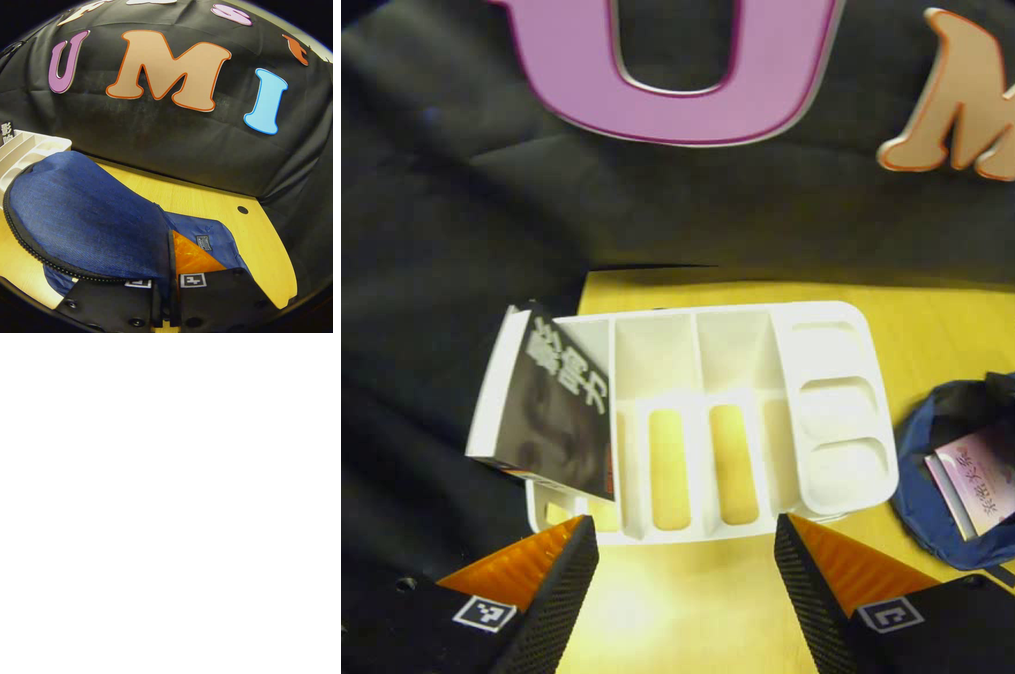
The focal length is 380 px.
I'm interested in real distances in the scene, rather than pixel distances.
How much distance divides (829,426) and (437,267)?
52.8 cm

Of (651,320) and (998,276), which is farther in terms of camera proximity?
(998,276)

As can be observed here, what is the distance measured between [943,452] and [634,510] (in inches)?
17.02

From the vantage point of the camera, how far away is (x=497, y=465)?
0.779ft

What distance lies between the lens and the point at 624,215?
472mm

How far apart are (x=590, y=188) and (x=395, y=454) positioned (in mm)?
519

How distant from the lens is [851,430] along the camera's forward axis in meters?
0.318

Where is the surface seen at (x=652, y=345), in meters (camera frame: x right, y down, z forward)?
(-0.029, 0.011, 0.411)

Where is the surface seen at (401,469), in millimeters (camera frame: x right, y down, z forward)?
(-439, 220, 426)

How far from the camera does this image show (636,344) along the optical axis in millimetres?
407

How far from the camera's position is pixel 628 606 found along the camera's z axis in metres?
0.336

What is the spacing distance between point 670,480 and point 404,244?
49.4 centimetres

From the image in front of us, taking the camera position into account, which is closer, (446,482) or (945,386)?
(945,386)

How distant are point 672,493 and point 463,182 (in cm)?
52.5

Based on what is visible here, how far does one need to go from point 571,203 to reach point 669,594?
57.4 cm

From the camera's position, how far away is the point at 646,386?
48.3 cm

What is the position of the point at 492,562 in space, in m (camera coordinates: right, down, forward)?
(-0.062, 0.081, 0.088)

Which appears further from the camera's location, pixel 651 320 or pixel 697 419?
pixel 697 419

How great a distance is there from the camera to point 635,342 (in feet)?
1.329

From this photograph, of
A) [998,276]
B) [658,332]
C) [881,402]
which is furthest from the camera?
[998,276]

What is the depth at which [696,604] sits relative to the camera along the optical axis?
1.102 ft

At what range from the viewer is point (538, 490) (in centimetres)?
30.5

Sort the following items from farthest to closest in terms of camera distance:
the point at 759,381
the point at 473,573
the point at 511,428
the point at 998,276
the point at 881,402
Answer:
the point at 998,276 > the point at 759,381 > the point at 881,402 > the point at 511,428 > the point at 473,573
